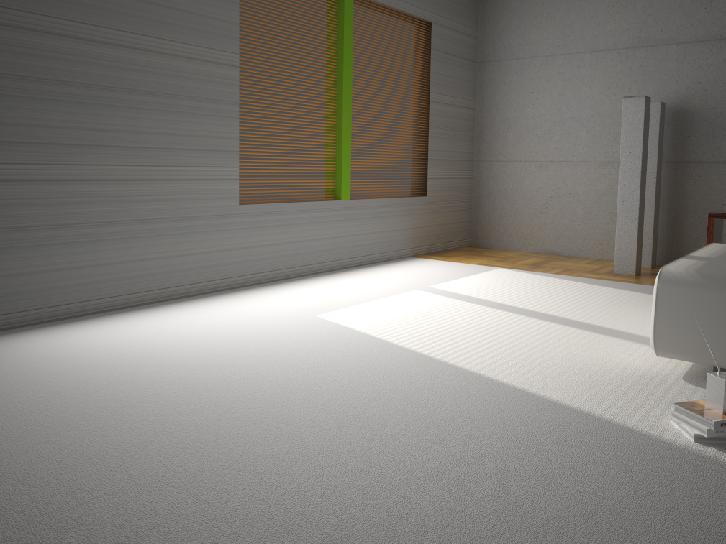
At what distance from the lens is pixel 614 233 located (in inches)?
277

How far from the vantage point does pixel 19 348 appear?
336cm

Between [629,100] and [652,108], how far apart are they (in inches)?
23.7

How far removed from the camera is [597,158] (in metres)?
7.03

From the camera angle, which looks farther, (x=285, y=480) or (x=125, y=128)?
(x=125, y=128)

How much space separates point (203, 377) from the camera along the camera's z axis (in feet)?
9.74

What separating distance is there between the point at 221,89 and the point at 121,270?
1537 mm

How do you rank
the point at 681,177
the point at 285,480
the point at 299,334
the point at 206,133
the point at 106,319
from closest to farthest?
the point at 285,480 → the point at 299,334 → the point at 106,319 → the point at 206,133 → the point at 681,177

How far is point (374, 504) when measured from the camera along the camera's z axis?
75.1 inches

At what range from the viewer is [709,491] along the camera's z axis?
2.02 metres

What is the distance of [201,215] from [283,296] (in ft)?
2.82

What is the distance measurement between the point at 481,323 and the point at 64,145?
281 cm

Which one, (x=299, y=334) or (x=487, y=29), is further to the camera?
(x=487, y=29)

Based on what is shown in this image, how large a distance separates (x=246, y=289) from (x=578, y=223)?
161 inches

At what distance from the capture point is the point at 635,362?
131 inches

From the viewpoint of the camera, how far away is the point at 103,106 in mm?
3984

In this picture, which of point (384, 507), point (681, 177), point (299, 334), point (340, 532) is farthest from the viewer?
point (681, 177)

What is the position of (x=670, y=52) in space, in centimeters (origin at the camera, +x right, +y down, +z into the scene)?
(319, -227, 643)

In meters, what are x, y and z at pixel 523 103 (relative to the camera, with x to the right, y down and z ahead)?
(1.92, -2.01, 7.46)

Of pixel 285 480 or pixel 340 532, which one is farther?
pixel 285 480

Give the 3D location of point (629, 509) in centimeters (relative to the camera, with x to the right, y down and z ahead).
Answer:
(77, 69, 191)

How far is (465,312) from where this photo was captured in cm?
440

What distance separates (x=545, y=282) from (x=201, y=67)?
3.38m
